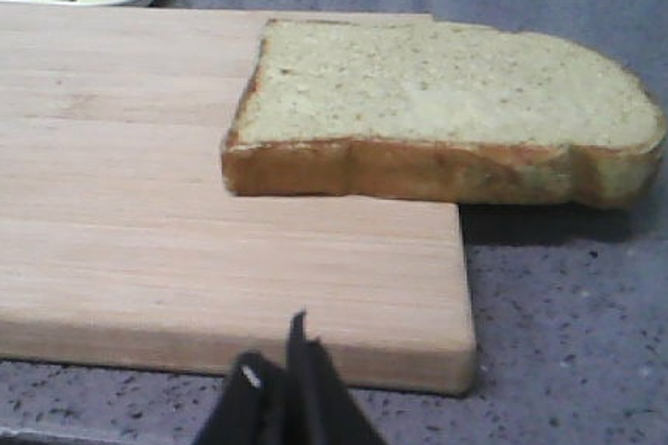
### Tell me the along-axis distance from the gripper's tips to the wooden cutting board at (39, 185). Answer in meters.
0.139 m.

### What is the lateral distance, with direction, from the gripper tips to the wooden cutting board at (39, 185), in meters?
Left 0.079 m.

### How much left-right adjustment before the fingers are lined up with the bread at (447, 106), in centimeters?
Right 5.6 cm.

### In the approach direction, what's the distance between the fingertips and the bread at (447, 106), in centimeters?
15.7 cm.

